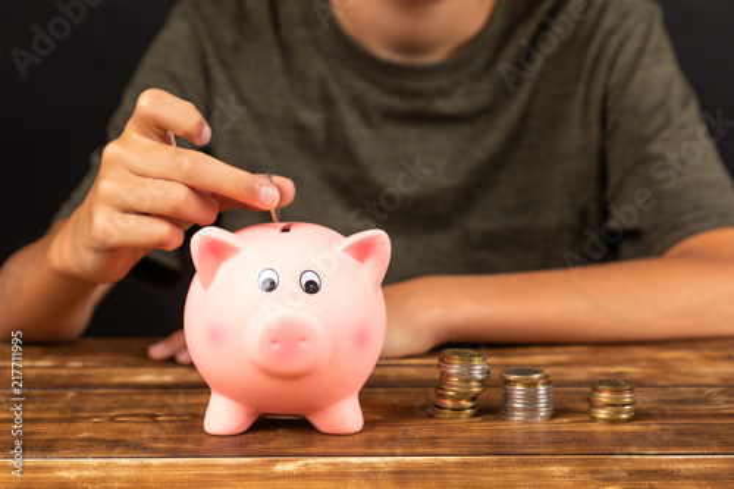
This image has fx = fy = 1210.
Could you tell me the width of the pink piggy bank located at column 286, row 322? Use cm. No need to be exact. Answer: 10 cm.
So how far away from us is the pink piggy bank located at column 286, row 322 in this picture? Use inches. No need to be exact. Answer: 22 in.
